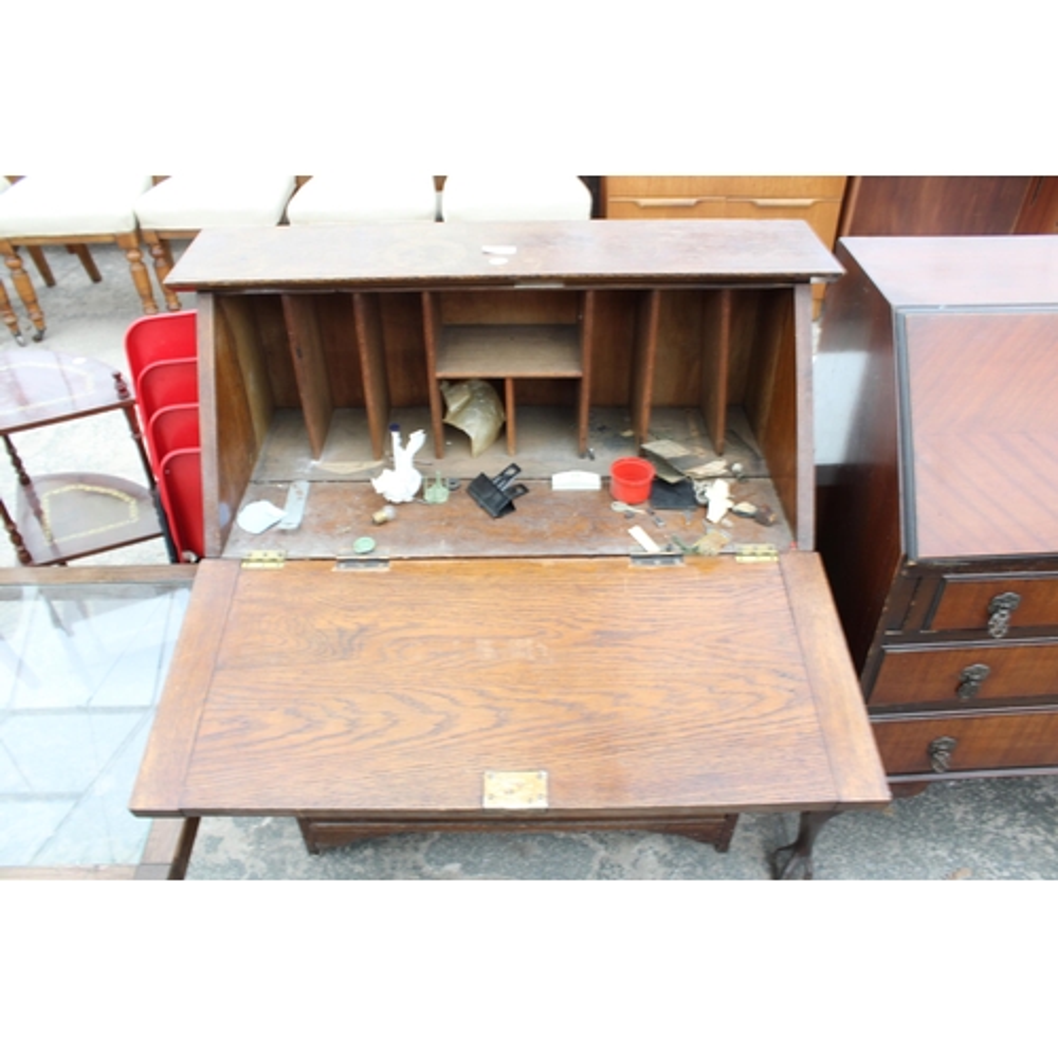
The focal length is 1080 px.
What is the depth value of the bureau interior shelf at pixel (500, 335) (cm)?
136.2 centimetres
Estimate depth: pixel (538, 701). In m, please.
1.100 metres
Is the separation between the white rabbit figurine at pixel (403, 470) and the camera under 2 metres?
yes
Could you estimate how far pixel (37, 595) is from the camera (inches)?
53.4 inches
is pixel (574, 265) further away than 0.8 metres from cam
yes
